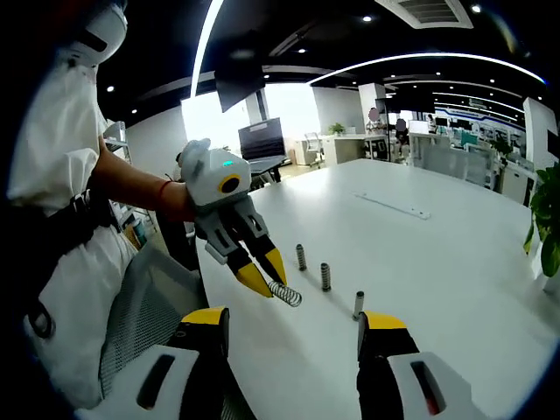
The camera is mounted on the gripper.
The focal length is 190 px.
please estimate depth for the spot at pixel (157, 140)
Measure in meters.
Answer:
3.020 m.
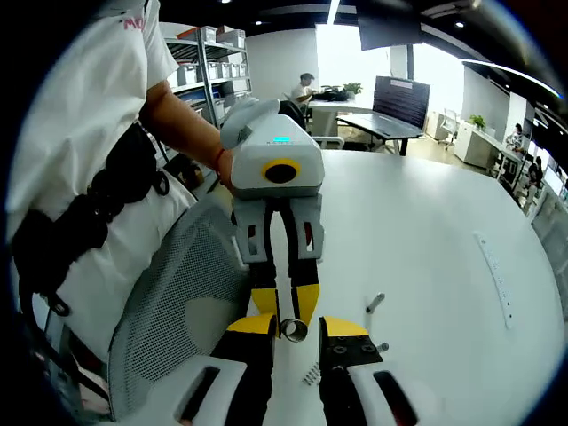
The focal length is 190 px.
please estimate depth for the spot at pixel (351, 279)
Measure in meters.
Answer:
0.319 m.
